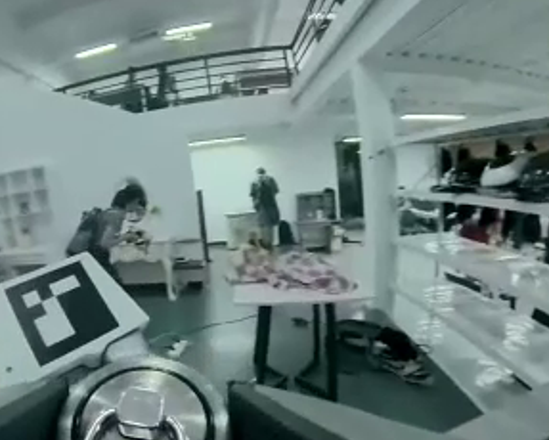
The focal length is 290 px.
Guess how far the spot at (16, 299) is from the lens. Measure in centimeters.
Looks like 11.8 cm.
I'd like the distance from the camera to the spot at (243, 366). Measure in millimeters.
Maybe 2135 mm.
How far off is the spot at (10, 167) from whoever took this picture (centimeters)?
Looks like 280.2 cm.
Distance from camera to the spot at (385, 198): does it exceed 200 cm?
Yes.
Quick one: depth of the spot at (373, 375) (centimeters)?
The camera is 198.3 cm from the spot at (373, 375).
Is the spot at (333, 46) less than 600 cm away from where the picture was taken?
Yes.
